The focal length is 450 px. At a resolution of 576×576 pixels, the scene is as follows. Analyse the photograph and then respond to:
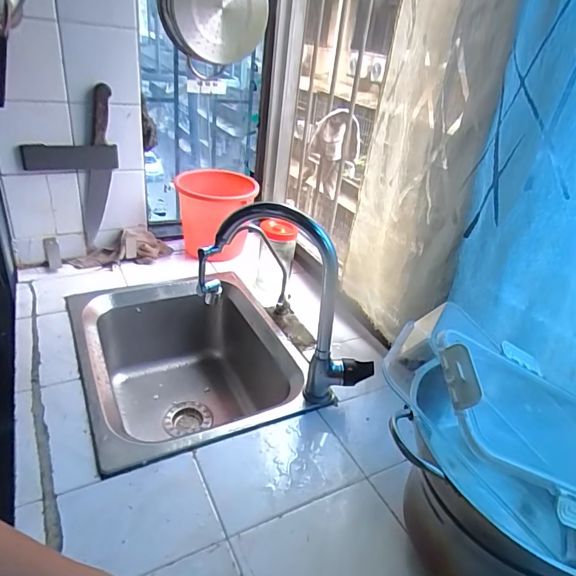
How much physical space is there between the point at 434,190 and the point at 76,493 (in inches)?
27.06

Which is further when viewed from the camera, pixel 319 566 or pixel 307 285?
pixel 307 285

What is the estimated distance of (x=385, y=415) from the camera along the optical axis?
0.768 meters

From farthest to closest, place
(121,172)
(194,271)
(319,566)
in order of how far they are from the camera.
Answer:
(194,271) → (121,172) → (319,566)

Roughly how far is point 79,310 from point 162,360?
0.878 feet

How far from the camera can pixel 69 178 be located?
1.012m

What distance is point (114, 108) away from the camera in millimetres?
977

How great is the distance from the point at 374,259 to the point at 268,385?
1.293 feet

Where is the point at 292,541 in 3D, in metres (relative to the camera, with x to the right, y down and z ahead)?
(0.006, 0.327, 0.577)

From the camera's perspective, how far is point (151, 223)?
4.070ft

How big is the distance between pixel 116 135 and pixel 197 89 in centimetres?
29.5

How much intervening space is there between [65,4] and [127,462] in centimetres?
86.9

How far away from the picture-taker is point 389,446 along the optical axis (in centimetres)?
72.1

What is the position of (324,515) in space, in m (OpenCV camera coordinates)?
(0.050, 0.313, 0.615)

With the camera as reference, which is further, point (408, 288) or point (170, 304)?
point (170, 304)

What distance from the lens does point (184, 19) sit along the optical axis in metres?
1.016

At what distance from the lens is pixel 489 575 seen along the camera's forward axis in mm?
469

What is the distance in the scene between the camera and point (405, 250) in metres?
0.807

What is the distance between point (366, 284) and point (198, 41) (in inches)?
26.56

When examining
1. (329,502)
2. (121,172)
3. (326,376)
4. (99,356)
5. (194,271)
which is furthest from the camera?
(194,271)

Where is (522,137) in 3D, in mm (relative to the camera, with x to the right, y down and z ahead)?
(315, -202, 602)

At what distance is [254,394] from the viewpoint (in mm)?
1061

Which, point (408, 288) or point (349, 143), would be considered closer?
point (408, 288)
